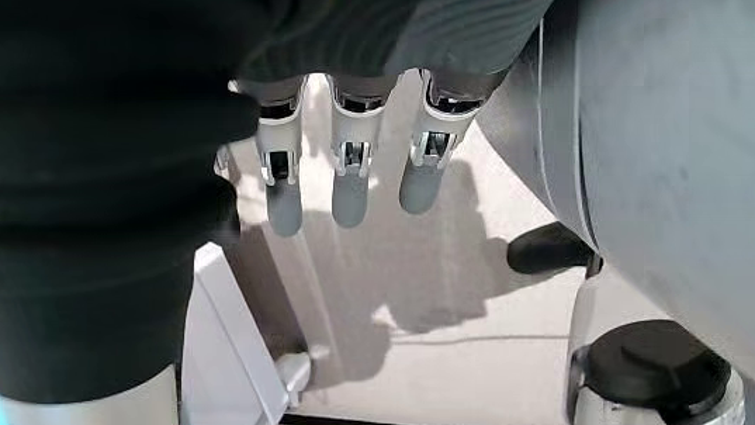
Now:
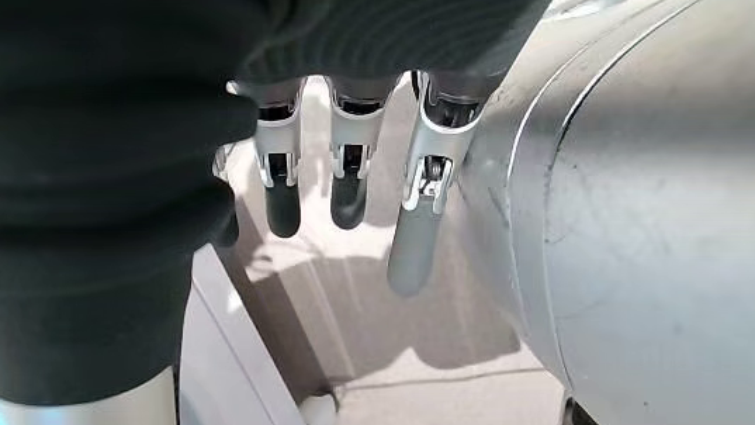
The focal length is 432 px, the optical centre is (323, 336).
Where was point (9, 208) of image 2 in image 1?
on the gripper
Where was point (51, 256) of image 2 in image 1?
on the gripper
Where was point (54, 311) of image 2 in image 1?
on the gripper
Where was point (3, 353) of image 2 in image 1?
on the gripper
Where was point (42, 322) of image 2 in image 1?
on the gripper
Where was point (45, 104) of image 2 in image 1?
on the gripper
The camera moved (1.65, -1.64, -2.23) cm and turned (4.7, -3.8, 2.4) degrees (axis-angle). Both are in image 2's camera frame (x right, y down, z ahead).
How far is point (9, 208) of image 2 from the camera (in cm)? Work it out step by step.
Same point in image 1: it moves with the camera, so can't triangulate
Estimated depth ≈ 4.6 cm
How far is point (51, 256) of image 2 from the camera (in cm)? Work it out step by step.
Same point in image 1: it moves with the camera, so can't triangulate
Estimated depth ≈ 4.8 cm
